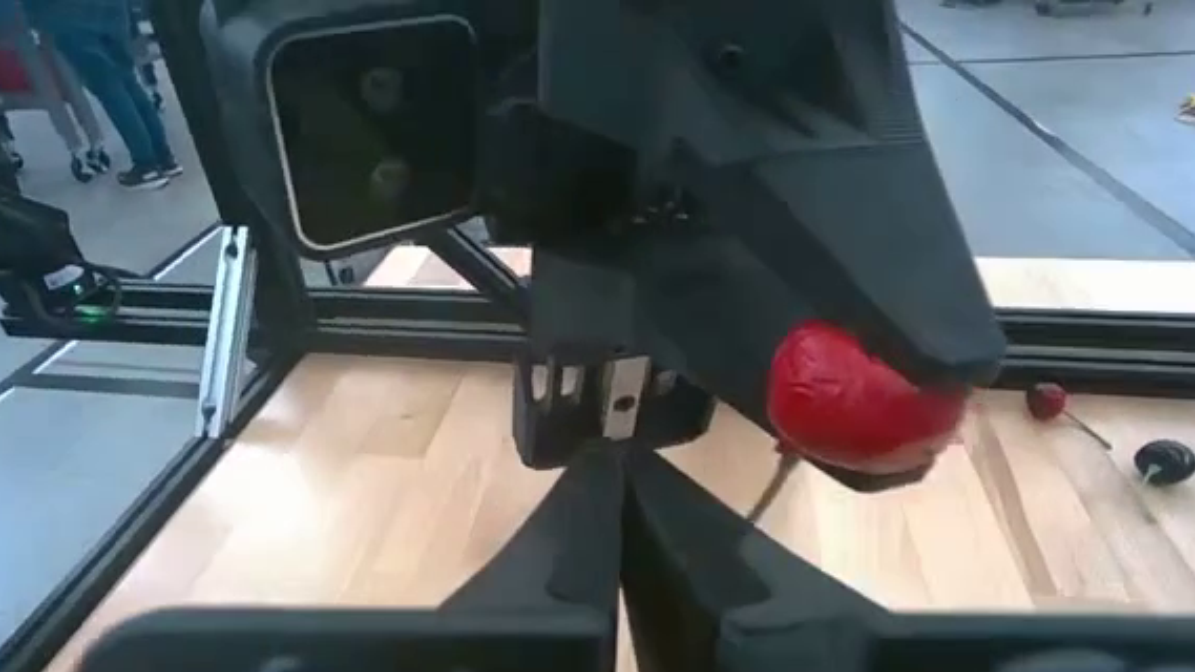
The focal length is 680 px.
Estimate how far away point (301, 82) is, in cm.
12.3
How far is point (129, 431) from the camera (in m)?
1.66
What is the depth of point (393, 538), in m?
0.39
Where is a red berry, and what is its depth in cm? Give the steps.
Location: (872, 423)
Edge pixels: (771, 367), (941, 450)
Span in the image = √((941 − 771)² + (450 − 367)²) = 189 px
Actual span ≈ 2.3 cm
Distance from the camera = focal length × actual span ÷ span in the image = 680 × 2.3 ÷ 189 = 8.3 cm
